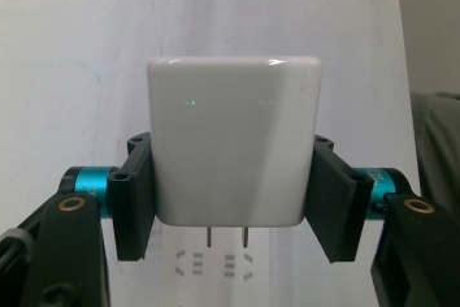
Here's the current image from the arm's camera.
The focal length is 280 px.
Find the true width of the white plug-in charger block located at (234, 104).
48 millimetres
